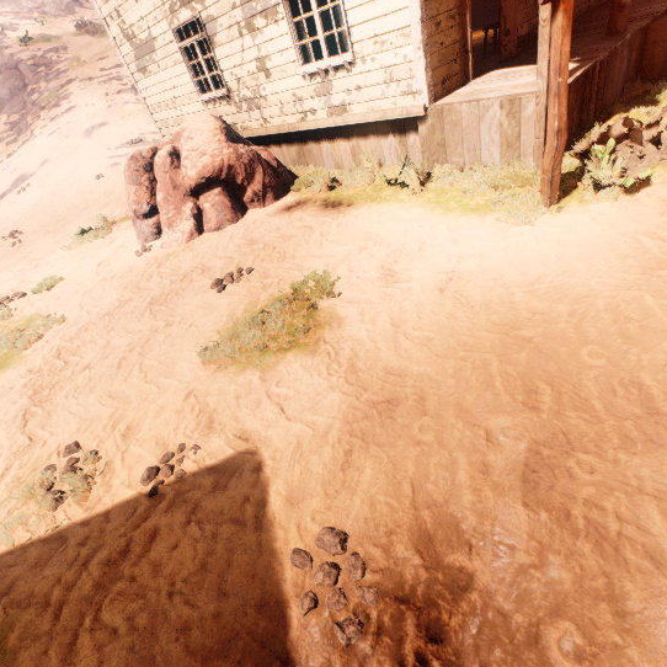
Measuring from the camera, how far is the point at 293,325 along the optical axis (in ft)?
14.4

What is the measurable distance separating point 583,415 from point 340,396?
1.76 m

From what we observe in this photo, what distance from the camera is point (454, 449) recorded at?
2.65 meters

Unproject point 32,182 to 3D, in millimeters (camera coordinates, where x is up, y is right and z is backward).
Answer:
(6364, -12775, -17026)

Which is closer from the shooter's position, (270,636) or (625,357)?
(270,636)

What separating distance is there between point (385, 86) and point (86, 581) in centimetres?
762

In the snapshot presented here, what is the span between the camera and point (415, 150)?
7.26m

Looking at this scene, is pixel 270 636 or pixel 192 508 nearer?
pixel 270 636

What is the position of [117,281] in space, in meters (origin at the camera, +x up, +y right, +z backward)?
(0.93, -3.89, -7.14)

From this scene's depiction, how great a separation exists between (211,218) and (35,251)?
6.33 meters

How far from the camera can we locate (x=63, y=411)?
430 cm

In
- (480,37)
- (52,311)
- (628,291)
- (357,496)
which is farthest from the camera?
(480,37)

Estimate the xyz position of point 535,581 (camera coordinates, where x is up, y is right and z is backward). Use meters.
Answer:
(-1.26, 1.02, -1.94)

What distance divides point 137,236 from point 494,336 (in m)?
7.93

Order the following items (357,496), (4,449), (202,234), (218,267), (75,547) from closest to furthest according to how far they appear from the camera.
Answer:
(357,496), (75,547), (4,449), (218,267), (202,234)

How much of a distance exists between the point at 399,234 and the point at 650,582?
452cm

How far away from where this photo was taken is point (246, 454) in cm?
308

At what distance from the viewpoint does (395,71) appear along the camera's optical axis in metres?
6.55

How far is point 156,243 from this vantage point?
826 cm

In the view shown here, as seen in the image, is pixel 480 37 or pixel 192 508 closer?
pixel 192 508

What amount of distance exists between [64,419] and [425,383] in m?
3.81

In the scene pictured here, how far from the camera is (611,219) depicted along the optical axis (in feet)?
14.3

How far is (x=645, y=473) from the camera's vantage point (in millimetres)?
2208
